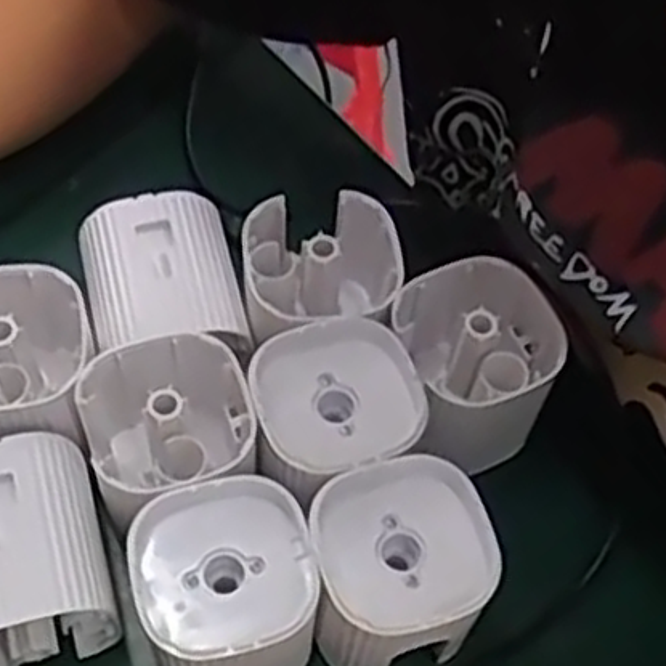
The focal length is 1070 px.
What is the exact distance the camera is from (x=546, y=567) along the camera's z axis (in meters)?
0.386

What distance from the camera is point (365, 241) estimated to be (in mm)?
397

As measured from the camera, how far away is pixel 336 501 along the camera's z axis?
338mm

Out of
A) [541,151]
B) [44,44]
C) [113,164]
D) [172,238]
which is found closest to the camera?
[541,151]

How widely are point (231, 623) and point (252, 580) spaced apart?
0.015 meters

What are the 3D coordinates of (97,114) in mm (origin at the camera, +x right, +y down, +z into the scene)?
(-103, -95, 471)

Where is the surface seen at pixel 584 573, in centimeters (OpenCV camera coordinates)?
(9.0, 8.6, 37.9)

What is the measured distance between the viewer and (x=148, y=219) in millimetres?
393

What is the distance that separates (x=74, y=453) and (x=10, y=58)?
16.6cm

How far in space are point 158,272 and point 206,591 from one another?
0.119 metres

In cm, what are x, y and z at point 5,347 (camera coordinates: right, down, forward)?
(-10.7, 0.5, 34.9)

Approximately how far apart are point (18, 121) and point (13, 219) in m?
0.041

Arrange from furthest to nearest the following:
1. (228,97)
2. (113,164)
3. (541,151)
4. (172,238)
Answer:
(228,97) > (113,164) > (172,238) > (541,151)

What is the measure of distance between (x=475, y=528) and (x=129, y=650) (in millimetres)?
131

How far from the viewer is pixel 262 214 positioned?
38.6cm

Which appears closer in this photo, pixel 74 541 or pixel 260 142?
pixel 74 541

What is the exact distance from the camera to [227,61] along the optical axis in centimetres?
50.9

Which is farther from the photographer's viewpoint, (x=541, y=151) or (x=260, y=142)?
(x=260, y=142)

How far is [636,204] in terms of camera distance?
0.302 metres

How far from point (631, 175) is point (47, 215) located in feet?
0.852

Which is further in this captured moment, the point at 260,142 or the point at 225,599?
the point at 260,142

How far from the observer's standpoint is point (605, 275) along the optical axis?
1.050 ft

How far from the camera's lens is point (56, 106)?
44.9 cm
